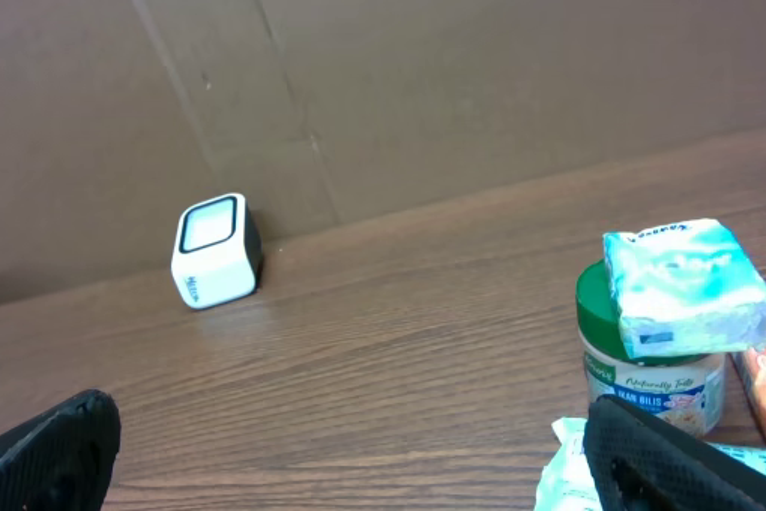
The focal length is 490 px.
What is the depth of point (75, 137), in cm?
66.1
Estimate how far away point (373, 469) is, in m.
0.300
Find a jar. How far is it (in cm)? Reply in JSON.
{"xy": [645, 368], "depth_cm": 21.6}
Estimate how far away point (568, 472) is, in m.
0.242
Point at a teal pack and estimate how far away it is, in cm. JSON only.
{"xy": [682, 286], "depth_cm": 20.0}
